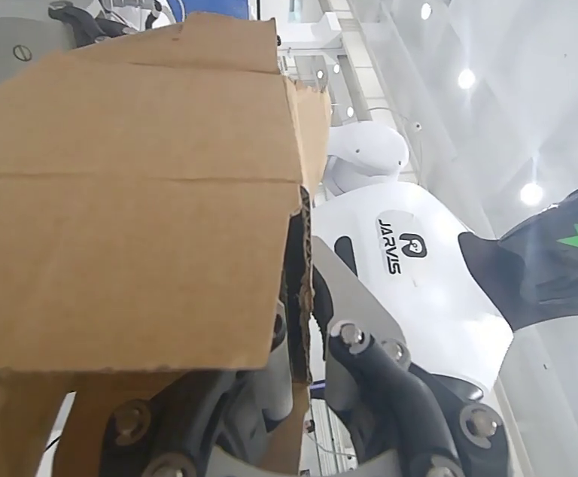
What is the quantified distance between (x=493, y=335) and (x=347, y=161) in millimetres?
319

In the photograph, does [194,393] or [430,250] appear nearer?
[194,393]

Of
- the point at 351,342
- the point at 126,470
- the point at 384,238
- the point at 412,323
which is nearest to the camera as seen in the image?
the point at 126,470

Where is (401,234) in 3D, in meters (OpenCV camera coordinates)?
(0.128, -0.005, 0.406)

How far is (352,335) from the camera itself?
0.282 feet

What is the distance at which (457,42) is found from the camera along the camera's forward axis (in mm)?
4594

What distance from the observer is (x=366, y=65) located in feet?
19.559

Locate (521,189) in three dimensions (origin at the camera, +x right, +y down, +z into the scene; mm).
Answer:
(2749, -575, 4065)

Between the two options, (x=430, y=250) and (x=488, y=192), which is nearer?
(x=430, y=250)

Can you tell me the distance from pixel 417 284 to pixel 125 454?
356mm

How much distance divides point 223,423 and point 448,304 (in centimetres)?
36.5

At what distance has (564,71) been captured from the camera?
3.486m

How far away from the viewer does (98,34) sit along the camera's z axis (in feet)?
0.576

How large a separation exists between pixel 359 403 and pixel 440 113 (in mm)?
5688

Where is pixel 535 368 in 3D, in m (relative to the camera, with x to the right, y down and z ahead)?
(2.819, 1.487, 3.878)

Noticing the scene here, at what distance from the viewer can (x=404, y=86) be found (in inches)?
216.02

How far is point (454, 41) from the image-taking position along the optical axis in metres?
4.636

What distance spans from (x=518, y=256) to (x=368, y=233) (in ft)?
0.702

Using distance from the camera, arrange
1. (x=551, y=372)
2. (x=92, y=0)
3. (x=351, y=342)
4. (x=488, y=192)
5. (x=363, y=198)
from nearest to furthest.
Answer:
(x=351, y=342)
(x=92, y=0)
(x=363, y=198)
(x=551, y=372)
(x=488, y=192)

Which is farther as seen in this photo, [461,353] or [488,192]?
[488,192]

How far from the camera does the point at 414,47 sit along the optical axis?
5299 mm

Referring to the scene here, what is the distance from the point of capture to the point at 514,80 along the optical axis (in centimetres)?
399.8

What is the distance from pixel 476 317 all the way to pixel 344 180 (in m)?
0.284
